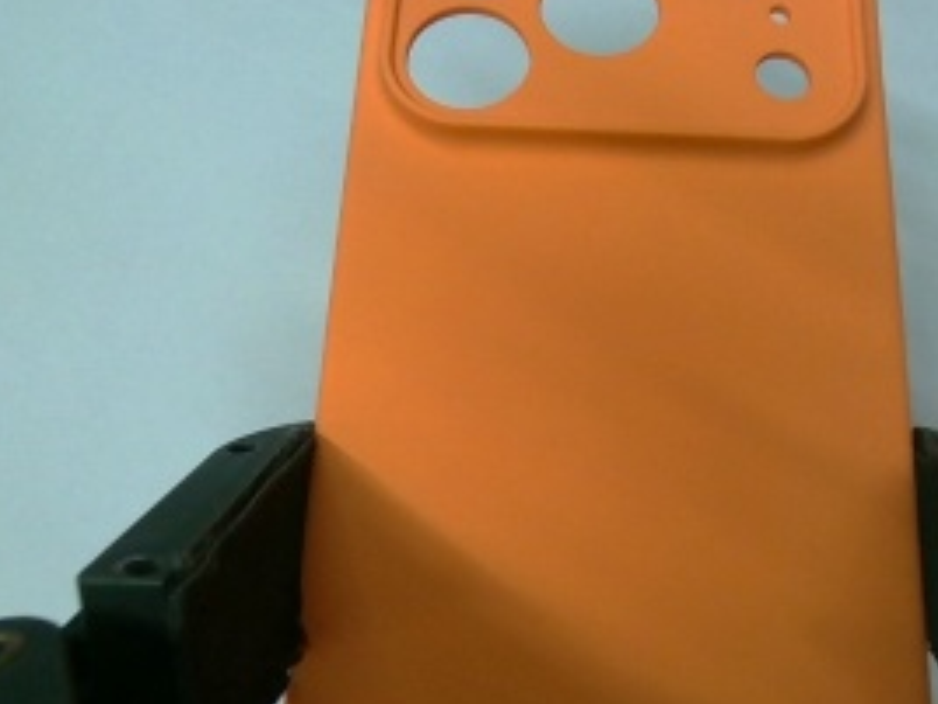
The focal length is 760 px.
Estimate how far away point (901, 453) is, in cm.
8.3
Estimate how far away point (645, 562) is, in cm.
7.8
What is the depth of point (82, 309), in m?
0.181
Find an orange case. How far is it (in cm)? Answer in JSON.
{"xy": [617, 600], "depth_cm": 7.7}
